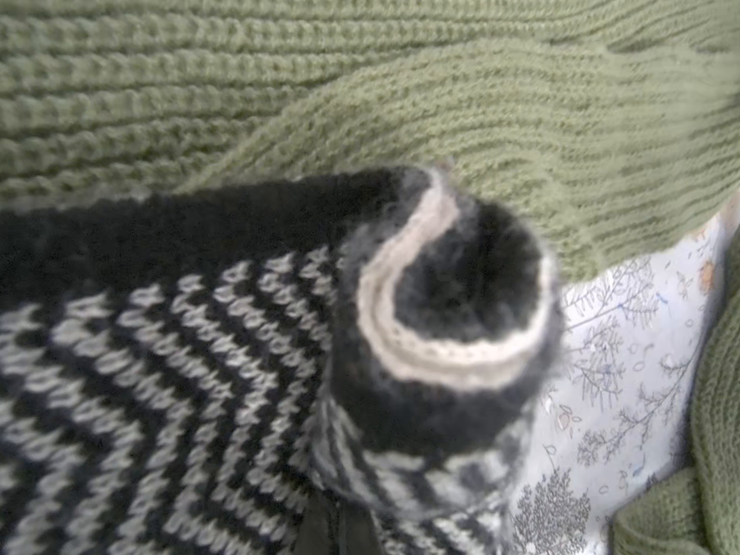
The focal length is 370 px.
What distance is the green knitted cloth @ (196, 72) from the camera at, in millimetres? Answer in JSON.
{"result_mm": 83}
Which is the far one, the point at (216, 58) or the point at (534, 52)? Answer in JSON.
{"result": "point at (534, 52)"}
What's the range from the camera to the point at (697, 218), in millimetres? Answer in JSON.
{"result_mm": 221}
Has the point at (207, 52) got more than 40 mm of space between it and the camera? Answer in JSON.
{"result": true}
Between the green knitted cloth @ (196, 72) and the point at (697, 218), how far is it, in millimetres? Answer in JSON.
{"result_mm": 255}
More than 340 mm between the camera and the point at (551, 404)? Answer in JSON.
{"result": false}
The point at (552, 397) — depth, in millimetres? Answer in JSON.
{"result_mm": 171}
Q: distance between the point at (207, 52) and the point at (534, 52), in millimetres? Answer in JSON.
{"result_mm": 111}
